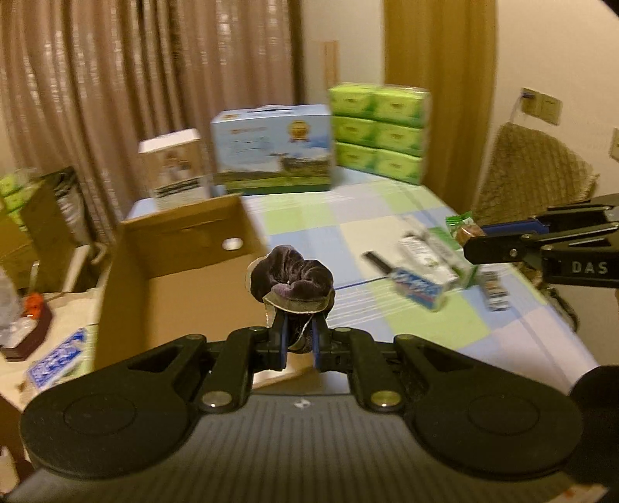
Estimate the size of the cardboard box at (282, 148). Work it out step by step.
Physical span: about 28.0 cm
Endpoints: (215, 152), (331, 146)
Apparent span = sqrt((331 - 215)^2 + (152 - 146)^2) = 116 px
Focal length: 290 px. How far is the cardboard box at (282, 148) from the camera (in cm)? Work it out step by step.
Distance = focal length * physical span / apparent span = 290 * 28.0 / 116 = 70.0 cm
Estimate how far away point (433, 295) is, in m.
0.396
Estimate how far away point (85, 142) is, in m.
1.185
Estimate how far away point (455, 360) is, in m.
0.074
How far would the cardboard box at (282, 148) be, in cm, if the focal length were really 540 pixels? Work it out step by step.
Distance = focal length * physical span / apparent span = 540 * 28.0 / 116 = 130.3 cm
